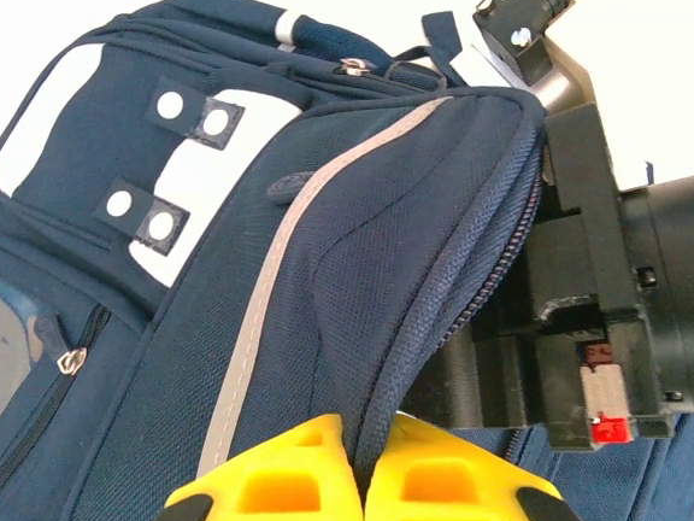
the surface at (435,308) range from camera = 80 mm
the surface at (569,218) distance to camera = 97 mm
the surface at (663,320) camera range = 97 mm
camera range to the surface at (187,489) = 65 mm
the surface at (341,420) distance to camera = 82 mm
